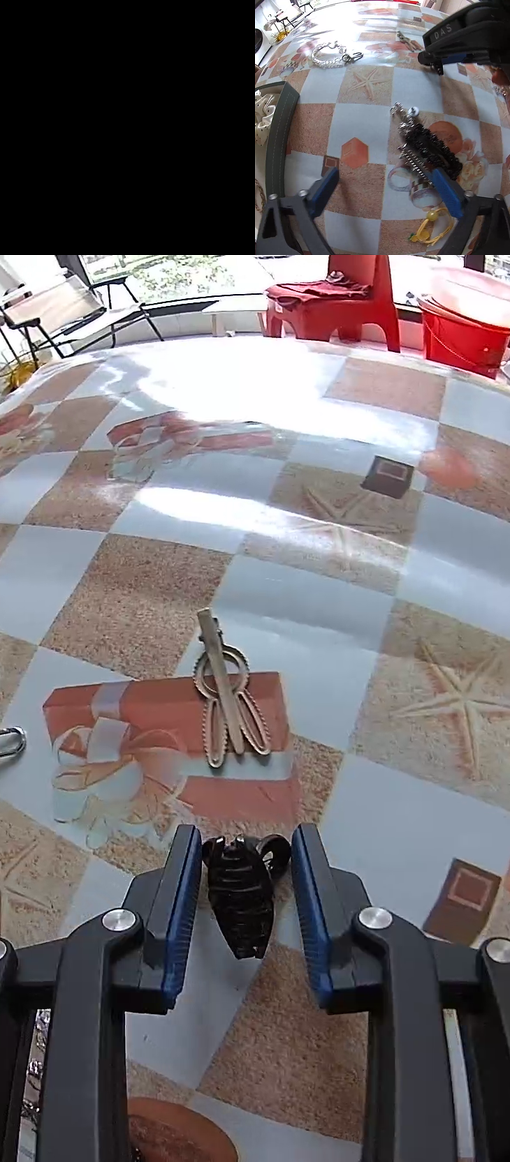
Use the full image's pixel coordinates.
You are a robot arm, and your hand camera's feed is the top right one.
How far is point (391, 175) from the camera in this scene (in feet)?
0.386

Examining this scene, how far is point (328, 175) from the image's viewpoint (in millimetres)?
89

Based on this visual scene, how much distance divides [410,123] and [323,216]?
0.149 meters

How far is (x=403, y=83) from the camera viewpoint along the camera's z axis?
0.146 m

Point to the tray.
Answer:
[279,137]

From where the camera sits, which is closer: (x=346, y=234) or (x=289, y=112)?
(x=346, y=234)

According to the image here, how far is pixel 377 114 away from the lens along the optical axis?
13.4 centimetres

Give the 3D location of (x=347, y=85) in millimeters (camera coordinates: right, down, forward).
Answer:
(-45, -54, 144)

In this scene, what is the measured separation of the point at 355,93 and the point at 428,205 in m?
0.158

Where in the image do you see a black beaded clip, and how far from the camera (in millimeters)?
(431, 151), 117 millimeters

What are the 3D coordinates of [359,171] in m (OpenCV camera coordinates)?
(-0.025, 0.045, 0.118)

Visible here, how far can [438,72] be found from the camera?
14.7 cm

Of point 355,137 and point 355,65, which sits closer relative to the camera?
point 355,137

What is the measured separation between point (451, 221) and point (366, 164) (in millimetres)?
132

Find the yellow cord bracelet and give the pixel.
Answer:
(431, 229)

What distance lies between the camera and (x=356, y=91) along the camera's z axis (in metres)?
0.142

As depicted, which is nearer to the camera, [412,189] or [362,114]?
[412,189]

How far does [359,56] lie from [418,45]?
105 millimetres

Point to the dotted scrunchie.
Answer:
(257,119)

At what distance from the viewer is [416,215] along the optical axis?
10.5cm

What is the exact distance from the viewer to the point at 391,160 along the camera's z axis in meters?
0.122
